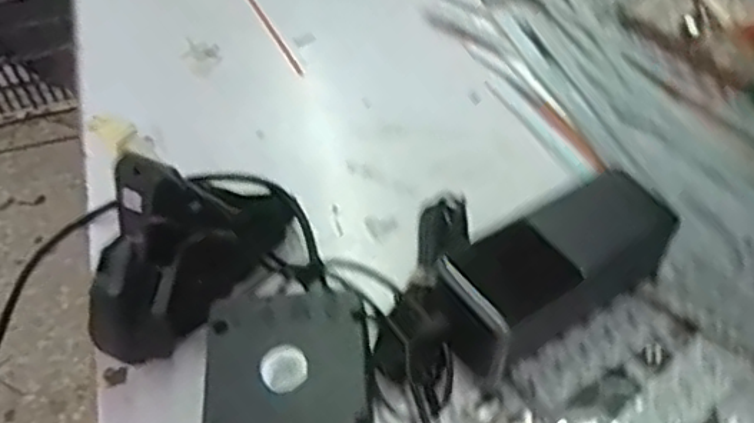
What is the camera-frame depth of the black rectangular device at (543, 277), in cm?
43.2
